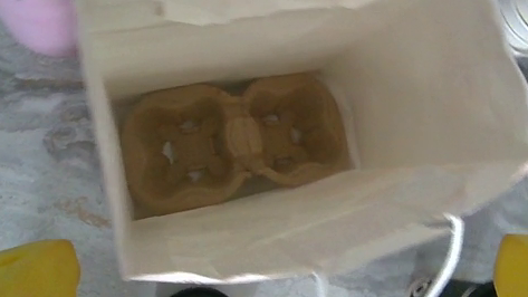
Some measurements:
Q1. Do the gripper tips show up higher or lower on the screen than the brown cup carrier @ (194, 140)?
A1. Lower

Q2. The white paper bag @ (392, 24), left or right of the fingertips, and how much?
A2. Right 7.3 centimetres

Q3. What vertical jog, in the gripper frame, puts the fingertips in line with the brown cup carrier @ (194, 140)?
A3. Down 14.9 centimetres

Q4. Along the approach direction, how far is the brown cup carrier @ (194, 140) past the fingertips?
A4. Roughly 29.5 centimetres

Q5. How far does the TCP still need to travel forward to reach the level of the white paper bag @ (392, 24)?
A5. Roughly 21.9 centimetres

